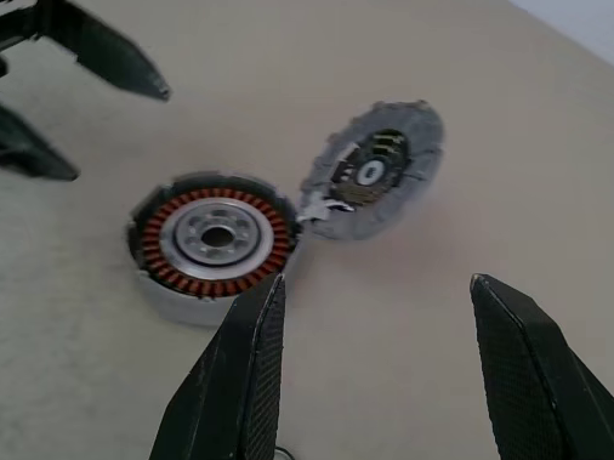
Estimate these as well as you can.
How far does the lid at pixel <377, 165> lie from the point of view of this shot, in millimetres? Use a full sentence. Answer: Looking through the camera, the lid at pixel <377, 165> is about 238mm away.
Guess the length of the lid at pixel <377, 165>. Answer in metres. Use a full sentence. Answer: In the real world, the longest dimension of the lid at pixel <377, 165> is about 0.086m.
